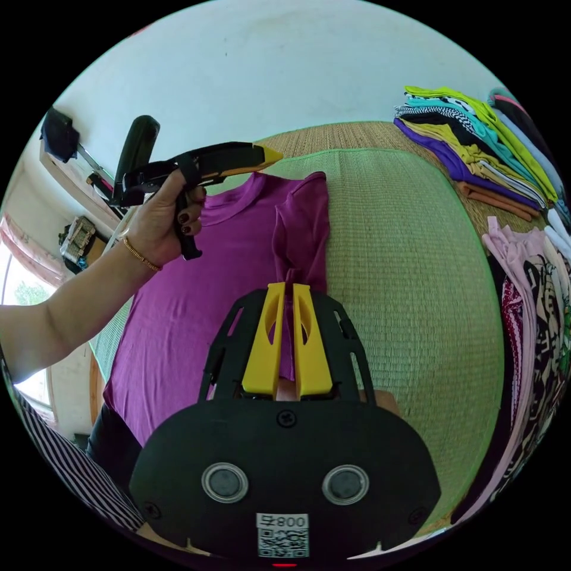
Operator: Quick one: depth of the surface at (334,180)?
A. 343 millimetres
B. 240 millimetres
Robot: A
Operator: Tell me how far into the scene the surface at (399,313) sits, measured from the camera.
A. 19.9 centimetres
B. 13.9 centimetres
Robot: A
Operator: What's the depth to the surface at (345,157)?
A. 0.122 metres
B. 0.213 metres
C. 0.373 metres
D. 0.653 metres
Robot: C
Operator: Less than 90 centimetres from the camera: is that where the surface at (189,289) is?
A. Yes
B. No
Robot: A
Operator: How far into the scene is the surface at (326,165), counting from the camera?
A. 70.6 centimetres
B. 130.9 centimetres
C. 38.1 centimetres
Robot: C
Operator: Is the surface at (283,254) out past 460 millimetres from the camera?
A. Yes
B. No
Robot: B
